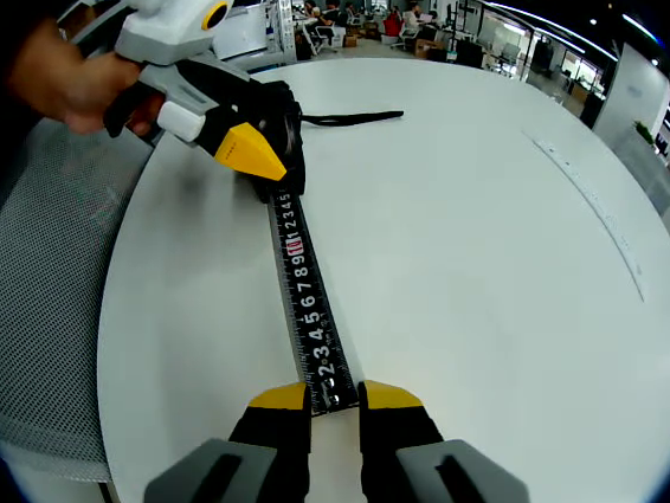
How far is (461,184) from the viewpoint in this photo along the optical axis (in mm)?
207

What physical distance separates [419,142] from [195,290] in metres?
0.26

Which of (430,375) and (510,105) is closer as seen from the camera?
(430,375)

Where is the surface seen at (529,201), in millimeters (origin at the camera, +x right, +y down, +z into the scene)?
(199, -55, 197)

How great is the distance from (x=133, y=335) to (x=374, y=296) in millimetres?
182

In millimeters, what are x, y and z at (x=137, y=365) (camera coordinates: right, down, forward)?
(-142, 78, 124)

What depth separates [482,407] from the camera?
0.11 metres

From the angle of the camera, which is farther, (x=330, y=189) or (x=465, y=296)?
(x=330, y=189)

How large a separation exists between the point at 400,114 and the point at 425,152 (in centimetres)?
7.6

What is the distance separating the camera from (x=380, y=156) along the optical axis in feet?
0.75

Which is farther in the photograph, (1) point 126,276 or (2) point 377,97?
(2) point 377,97

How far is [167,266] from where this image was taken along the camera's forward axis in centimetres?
16.9

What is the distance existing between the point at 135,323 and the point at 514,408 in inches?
10.68

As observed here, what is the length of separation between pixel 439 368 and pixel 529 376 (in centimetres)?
7.0

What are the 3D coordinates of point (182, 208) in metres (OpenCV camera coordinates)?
(-0.145, -0.042, 0.205)

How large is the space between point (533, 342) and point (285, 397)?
16.0cm

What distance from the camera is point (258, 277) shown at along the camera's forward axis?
16.0 cm

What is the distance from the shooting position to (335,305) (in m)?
0.15

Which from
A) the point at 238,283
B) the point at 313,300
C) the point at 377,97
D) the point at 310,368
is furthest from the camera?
the point at 377,97

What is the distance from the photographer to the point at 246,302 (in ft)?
0.49

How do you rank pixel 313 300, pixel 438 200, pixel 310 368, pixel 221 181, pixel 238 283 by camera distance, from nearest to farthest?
pixel 310 368 < pixel 313 300 < pixel 238 283 < pixel 438 200 < pixel 221 181

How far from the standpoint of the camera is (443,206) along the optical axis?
7.50 inches

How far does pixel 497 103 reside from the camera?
1.170ft
